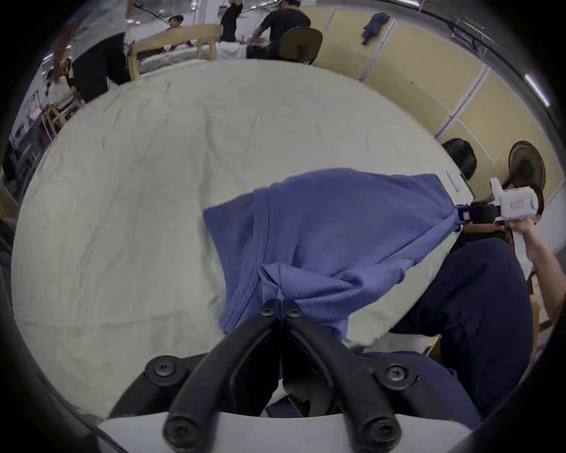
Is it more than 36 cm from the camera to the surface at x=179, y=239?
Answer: No
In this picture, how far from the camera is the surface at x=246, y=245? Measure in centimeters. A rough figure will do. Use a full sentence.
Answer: Along the camera's viewing axis, the surface at x=246, y=245 is 15 cm out.
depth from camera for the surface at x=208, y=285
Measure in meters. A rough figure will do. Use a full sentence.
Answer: The surface at x=208, y=285 has a depth from the camera of 0.13 m.
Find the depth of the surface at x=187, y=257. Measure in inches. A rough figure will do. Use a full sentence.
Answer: Measured from the camera, the surface at x=187, y=257 is 6 in away.
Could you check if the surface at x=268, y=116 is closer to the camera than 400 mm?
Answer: Yes
